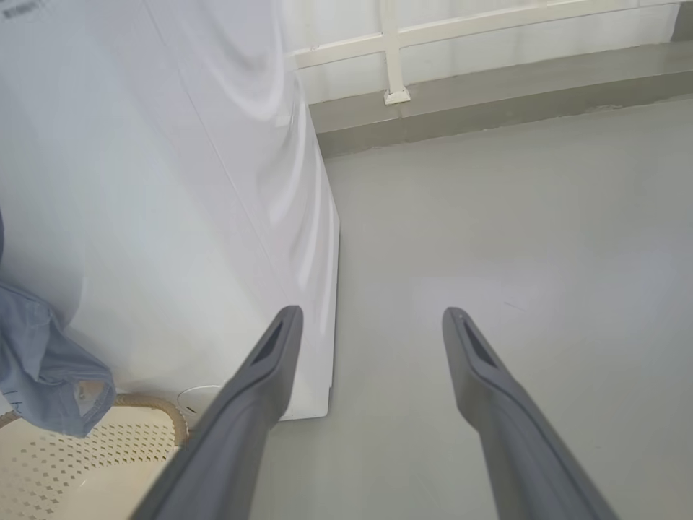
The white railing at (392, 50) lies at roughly 842 millimetres from the camera.
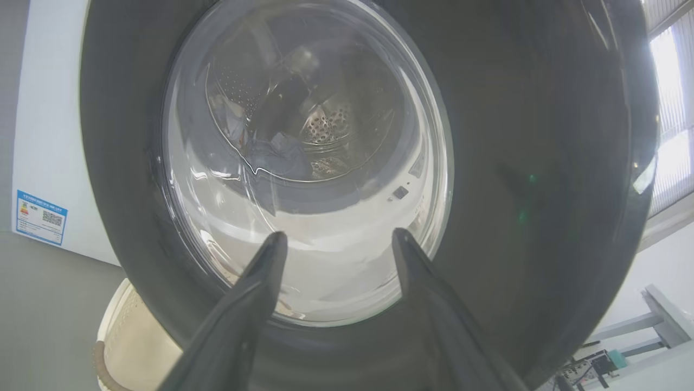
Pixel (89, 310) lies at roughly 422 millimetres from the camera.
